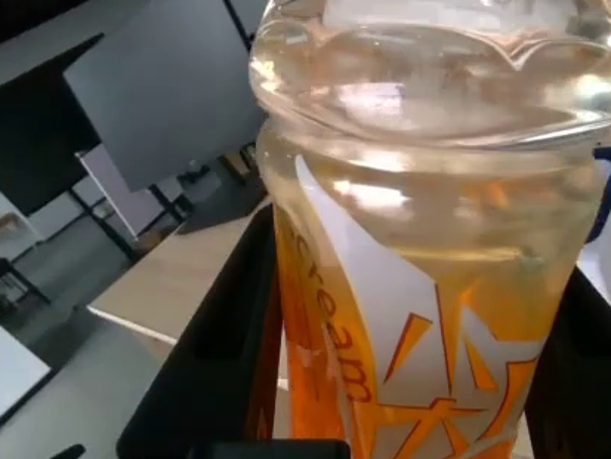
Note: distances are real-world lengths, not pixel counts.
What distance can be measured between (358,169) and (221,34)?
812 millimetres

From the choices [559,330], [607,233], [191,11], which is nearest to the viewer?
[559,330]

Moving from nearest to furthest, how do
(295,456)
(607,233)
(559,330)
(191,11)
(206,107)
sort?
(295,456), (559,330), (607,233), (191,11), (206,107)

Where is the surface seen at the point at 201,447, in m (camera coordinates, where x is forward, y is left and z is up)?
(0.065, 0.013, -0.029)

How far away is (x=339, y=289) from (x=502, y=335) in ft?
0.09

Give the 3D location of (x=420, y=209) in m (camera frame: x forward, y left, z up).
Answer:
(0.072, -0.018, 0.003)

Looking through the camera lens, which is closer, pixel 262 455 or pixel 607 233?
pixel 262 455

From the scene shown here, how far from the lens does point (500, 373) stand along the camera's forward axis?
0.268ft

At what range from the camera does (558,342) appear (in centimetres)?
8.0

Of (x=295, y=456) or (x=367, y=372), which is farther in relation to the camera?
(x=367, y=372)

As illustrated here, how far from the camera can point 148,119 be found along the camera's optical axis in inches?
43.28

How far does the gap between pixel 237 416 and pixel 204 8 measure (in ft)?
2.74

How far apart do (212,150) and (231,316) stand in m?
0.94

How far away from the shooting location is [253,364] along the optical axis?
3.14 inches

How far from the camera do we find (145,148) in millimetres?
1178

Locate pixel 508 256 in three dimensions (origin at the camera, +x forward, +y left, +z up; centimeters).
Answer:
(7.3, -3.2, -0.4)

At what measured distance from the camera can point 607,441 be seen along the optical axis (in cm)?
6.2

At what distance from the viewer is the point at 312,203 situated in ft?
0.25

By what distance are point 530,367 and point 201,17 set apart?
0.85 meters

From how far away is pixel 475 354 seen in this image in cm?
7.9

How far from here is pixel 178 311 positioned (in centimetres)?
76.6

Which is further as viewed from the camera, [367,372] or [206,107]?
[206,107]
